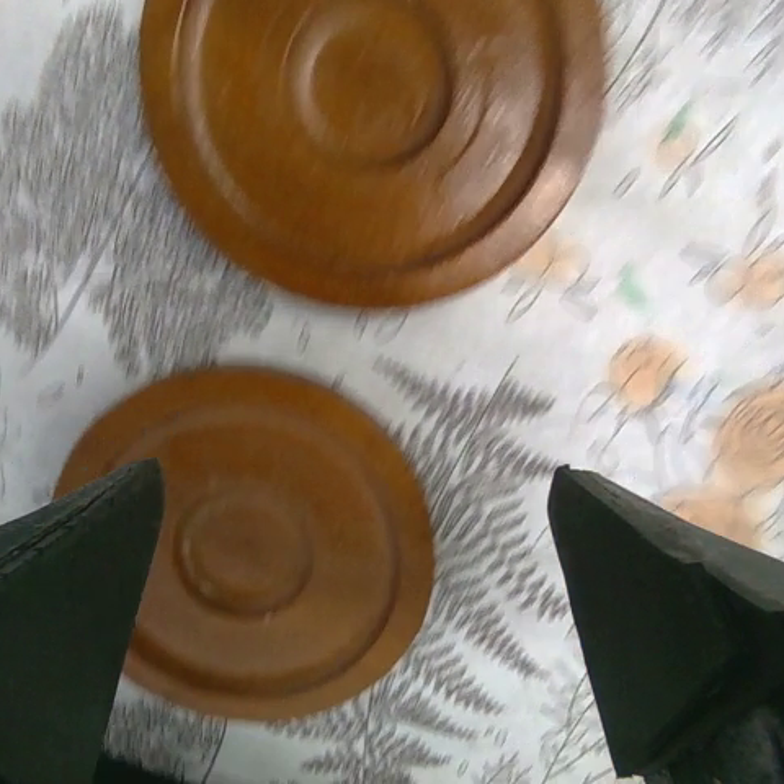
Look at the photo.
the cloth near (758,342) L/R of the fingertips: Right.
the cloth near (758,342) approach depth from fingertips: 1.9 in.
